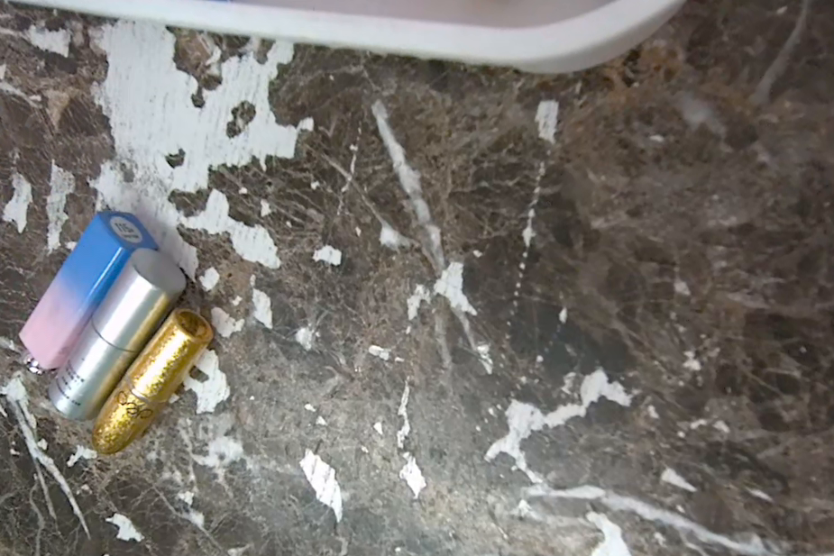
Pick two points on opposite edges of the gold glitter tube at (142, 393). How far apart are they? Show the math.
Actual size ≈ 7.2 cm
Edge pixels: (98, 453), (200, 316)
Size in the image = sqrt((200 - 98)^2 + (453 - 316)^2) = 171 px
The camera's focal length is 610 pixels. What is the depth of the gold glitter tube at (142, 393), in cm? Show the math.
Depth = focal length * actual size / size in the image = 610 * 7.2 / 171 = 25.7 cm
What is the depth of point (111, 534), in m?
0.287
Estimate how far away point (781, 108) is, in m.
0.164
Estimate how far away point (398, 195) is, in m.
0.208
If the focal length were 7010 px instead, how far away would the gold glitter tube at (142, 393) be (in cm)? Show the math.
Depth = focal length * actual size / size in the image = 7010 * 7.2 / 171 = 295.2 cm
